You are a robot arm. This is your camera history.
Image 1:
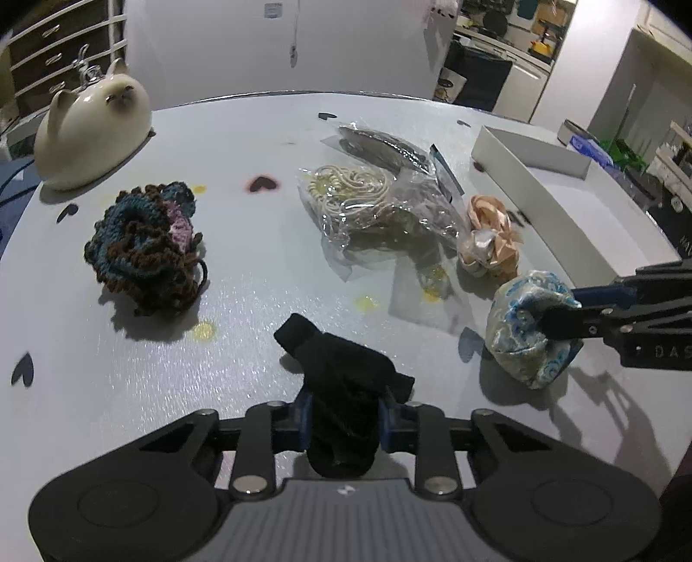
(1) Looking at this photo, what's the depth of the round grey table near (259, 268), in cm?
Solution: 22.8cm.
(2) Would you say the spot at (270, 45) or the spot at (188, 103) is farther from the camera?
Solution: The spot at (270, 45).
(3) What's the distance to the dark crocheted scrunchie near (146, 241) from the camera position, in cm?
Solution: 16.1cm.
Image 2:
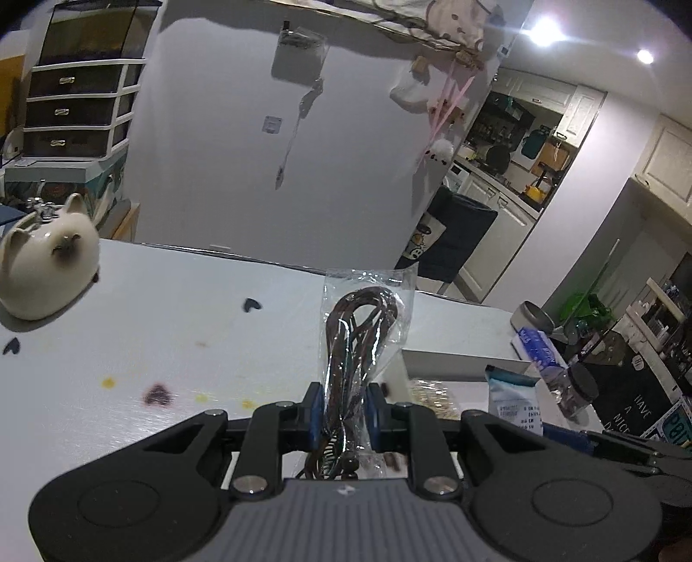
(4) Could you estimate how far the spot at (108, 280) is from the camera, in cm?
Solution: 37.5cm.
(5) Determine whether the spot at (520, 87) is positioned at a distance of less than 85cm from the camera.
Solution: Nope.
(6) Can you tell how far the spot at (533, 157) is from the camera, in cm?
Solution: 232.1cm.
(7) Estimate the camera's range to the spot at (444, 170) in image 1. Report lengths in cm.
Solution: 29.1cm.
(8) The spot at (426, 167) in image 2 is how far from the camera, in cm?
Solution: 110.3cm.
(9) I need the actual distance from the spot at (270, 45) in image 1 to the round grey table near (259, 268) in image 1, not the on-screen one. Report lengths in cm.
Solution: 102.7cm.
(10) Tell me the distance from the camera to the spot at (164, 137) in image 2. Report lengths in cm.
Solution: 82.2cm.
